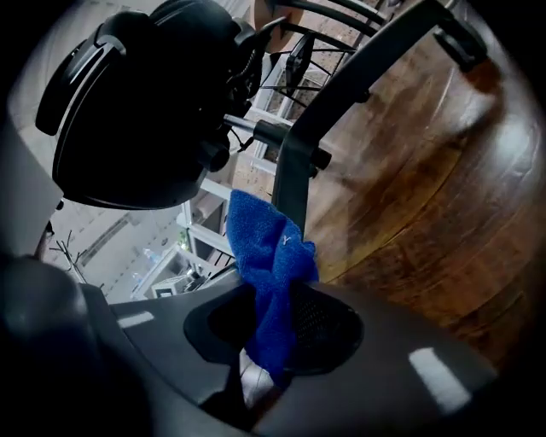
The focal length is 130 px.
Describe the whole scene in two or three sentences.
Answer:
A wrist or gripper camera looks at a room at a steep tilt, with a blue cloth held near the bottom center. A black office chair fills the upper left, with its base extending toward the upper right. Shiny brown wooden flooring covers the right side, and a cluttered pale area with white frames is visible on the left.
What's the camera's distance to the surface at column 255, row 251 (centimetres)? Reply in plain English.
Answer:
From the lens, the surface at column 255, row 251 is about 9.8 cm away.
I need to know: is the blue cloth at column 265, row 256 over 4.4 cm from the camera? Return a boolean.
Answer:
True
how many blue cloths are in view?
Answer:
There is one blue cloth.
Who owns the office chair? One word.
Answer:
Unknown
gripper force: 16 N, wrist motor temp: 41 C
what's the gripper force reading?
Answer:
16 N
